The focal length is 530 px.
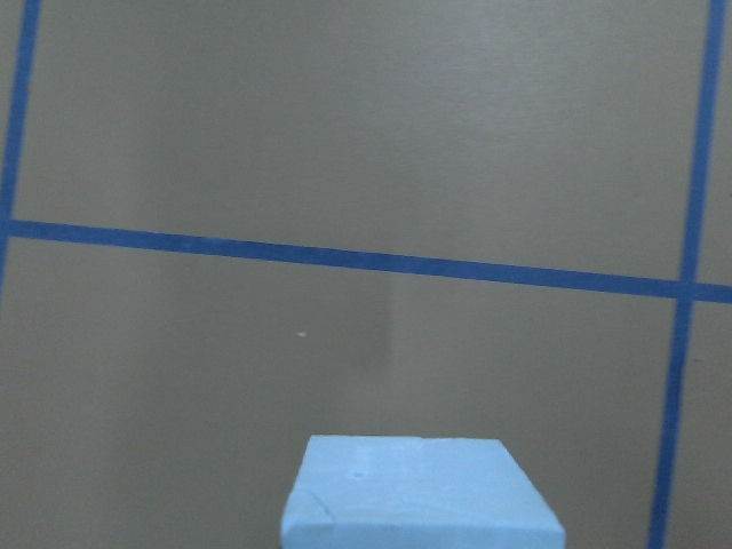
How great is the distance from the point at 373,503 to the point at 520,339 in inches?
7.91

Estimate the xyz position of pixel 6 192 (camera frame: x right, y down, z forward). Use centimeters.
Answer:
(-20.8, -4.6, 30.4)

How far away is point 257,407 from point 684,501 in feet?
0.811

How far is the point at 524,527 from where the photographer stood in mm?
112

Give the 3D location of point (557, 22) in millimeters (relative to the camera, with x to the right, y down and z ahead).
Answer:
(111, -146, 306)

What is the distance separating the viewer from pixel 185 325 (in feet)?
0.988

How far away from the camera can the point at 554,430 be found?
0.980 feet

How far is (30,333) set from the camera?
0.301 m

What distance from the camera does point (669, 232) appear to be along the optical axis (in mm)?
302

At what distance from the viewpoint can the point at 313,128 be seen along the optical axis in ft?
1.001

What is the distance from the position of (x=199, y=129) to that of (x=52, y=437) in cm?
19.5

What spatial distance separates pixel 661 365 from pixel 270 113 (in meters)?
0.266

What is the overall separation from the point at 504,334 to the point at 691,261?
0.378 ft

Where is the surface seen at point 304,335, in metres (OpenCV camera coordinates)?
(-0.035, 0.036, 0.301)

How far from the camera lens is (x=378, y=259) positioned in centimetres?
30.3

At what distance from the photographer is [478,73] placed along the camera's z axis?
30.6 cm

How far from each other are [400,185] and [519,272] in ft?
0.277

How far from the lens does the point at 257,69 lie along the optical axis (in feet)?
1.005
